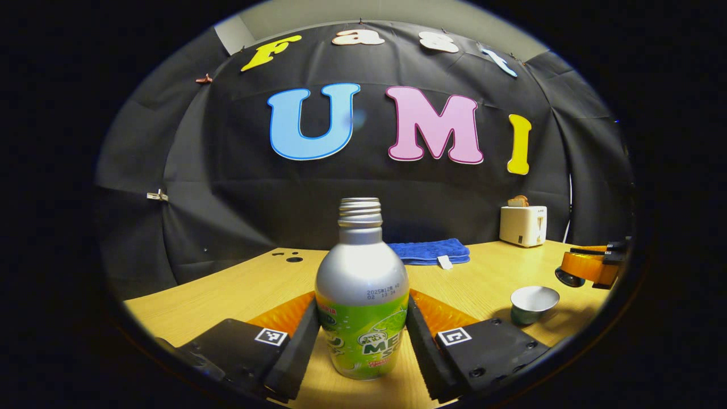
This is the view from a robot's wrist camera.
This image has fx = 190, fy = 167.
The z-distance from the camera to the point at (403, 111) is 45.2 centimetres.
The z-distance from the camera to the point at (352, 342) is 8.9 centimetres.
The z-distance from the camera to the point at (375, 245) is 10.5 centimetres.
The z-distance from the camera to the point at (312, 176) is 50.7 centimetres.
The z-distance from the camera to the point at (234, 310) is 19.8 centimetres.
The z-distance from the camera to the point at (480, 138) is 46.6 centimetres.
